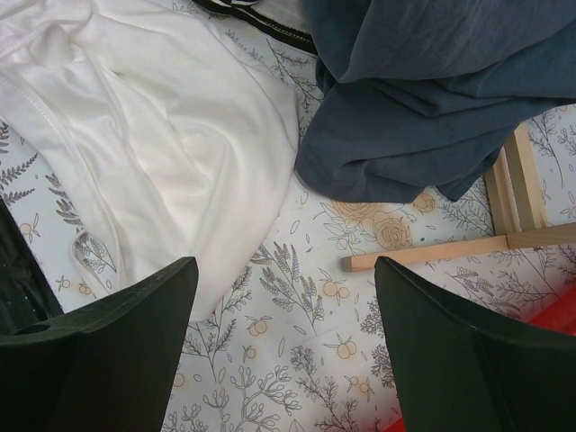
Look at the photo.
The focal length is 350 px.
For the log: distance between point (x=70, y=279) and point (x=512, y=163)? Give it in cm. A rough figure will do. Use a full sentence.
A straight line from point (x=70, y=279) to point (x=512, y=163) would be 34 cm long.

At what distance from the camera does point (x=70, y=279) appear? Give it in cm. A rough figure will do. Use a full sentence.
In camera coordinates, point (x=70, y=279) has a depth of 26 cm.

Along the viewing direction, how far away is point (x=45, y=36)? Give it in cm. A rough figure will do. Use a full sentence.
The distance between the lens and point (x=45, y=36) is 25 cm.

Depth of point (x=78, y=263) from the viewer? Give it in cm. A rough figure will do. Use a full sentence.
The camera sees point (x=78, y=263) at a depth of 25 cm.

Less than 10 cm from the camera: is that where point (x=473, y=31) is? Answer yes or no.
No

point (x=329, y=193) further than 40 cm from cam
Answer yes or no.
No

